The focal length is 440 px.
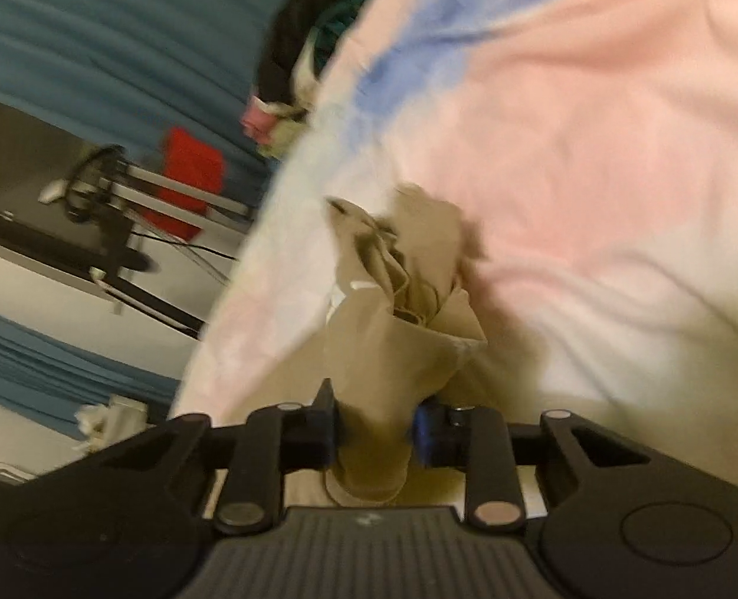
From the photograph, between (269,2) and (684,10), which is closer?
(684,10)

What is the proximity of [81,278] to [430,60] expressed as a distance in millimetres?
1844

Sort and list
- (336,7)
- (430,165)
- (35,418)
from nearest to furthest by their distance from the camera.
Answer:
(430,165), (336,7), (35,418)

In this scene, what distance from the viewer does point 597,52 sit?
6.99 inches

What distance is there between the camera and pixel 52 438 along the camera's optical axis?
1.59 meters

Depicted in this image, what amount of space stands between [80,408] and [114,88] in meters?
1.36

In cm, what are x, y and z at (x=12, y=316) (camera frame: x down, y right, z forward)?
(9.3, -159.4, 147.8)

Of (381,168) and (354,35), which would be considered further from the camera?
(354,35)

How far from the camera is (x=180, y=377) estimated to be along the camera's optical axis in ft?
6.18

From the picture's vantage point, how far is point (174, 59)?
4.137 ft

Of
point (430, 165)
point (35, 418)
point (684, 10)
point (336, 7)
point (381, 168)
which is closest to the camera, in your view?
point (684, 10)

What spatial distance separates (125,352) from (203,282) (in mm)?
517

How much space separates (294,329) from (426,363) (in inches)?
11.33

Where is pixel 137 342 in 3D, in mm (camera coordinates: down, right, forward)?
(197, -1032, 1753)

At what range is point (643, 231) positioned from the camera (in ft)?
0.46

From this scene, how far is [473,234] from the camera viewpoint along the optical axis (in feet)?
0.76

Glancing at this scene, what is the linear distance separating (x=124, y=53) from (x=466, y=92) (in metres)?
1.47

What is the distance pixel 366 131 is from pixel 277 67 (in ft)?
2.72

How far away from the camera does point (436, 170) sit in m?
0.28

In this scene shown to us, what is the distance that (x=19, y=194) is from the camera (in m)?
1.41

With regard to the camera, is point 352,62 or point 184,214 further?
point 184,214

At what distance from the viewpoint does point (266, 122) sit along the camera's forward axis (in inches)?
49.27

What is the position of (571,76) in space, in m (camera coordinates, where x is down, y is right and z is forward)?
(-0.118, 0.108, 0.193)
